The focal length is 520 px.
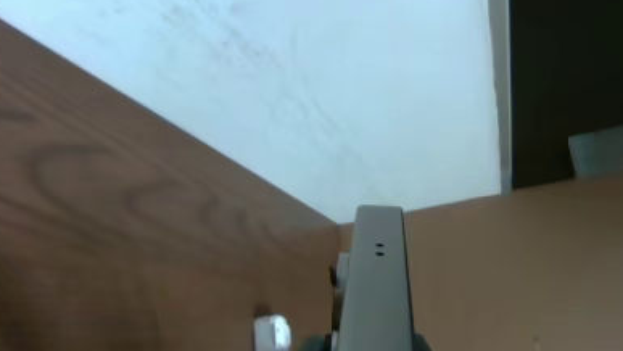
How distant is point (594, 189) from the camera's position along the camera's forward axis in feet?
3.12

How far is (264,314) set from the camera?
2.399 ft

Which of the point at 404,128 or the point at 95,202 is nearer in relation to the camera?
the point at 95,202

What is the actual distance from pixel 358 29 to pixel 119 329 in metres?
0.33

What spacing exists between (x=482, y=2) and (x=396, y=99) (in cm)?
17.6

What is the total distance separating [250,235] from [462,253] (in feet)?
1.59

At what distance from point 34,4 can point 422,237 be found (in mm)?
834

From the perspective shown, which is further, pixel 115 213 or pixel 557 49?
pixel 557 49

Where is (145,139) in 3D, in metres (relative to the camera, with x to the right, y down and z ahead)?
(-0.167, -0.037, 0.554)

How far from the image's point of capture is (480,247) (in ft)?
3.32

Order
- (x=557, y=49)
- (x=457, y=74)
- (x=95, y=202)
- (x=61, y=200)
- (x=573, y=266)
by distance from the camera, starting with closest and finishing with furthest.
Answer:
(x=61, y=200)
(x=95, y=202)
(x=457, y=74)
(x=557, y=49)
(x=573, y=266)

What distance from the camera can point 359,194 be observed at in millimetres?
948

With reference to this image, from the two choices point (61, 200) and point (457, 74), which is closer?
point (61, 200)

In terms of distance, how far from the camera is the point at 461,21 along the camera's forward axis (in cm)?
46.3

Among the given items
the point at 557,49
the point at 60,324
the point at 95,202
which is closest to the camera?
the point at 60,324

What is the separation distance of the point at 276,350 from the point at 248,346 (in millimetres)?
35

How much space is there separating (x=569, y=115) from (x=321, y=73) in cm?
60.2

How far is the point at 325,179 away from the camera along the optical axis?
2.787 feet

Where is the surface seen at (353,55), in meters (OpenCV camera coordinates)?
(0.041, -0.115, 0.502)

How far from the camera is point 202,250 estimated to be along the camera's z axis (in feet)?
2.01

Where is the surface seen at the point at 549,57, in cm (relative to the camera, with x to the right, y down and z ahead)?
(36.3, -18.0, 76.2)

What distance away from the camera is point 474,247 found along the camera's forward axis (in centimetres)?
101.6

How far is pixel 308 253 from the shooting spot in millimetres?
942
